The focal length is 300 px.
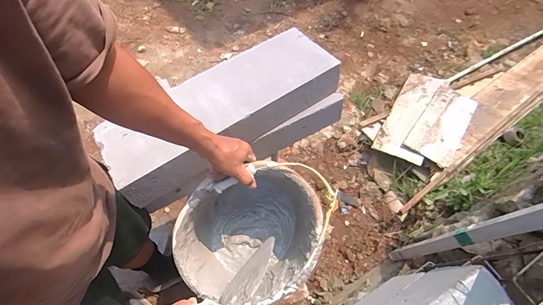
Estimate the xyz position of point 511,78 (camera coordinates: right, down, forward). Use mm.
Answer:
(1298, -401, 1613)

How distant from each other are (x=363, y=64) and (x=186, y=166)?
1344mm

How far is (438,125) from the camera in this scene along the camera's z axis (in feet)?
4.32

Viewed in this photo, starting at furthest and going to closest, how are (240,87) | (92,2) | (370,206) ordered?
(370,206)
(240,87)
(92,2)

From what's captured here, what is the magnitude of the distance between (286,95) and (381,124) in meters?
0.80

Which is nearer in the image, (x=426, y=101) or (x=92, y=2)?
(x=92, y=2)

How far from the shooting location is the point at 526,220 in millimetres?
534

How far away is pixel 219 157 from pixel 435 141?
1077 mm

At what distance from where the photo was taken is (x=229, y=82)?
0.75 meters

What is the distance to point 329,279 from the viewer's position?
1061mm

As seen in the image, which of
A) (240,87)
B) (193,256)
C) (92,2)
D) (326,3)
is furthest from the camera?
(326,3)

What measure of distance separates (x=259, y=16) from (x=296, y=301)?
1.63 metres

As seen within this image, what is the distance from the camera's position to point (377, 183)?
1249 mm

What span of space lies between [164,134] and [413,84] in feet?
4.81

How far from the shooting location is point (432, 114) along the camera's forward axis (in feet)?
4.48

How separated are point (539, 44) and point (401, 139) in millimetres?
1417

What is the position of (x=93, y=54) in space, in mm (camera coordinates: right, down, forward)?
(-185, -103, 311)

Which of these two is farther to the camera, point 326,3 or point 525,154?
point 326,3

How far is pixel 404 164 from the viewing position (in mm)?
1202

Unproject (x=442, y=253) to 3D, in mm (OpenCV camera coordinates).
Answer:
(535, 318, 933)

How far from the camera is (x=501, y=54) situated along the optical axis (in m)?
1.79

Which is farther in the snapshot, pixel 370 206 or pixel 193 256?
pixel 370 206

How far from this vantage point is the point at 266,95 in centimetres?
70.5
